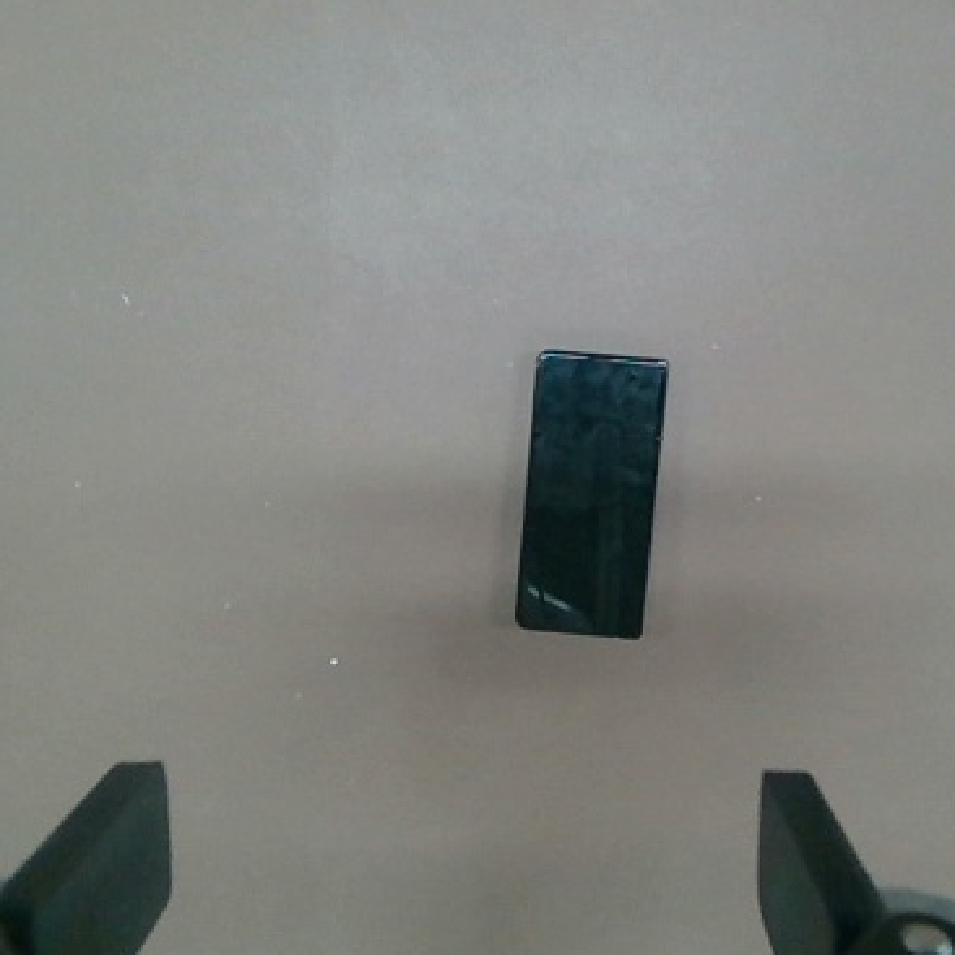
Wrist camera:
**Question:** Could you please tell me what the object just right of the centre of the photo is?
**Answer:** It looks like a smartphone

**Question:** Along the direction of approach, how far does the phone seen at (594,495) lie ahead of the tips (cm)? Reply in plain English.
**Answer:** Moving straight along its axis, the tool tip reaches the level of the phone seen at (594,495) after 39.5 centimetres.

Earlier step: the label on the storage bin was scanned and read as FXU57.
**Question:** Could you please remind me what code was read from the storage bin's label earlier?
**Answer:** The code read from the storage bin's label was FXU57.

**Question:** Should you shift left or right to be lined up with the phone seen at (594,495)? Reply in plain English.
**Answer:** To line up with the phone seen at (594,495), the gripper must shift right.

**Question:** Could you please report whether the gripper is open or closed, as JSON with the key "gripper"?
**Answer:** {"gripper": "open"}

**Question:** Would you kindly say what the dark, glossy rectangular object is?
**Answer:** The dark, glossy rectangular object appears to be a smartphone.

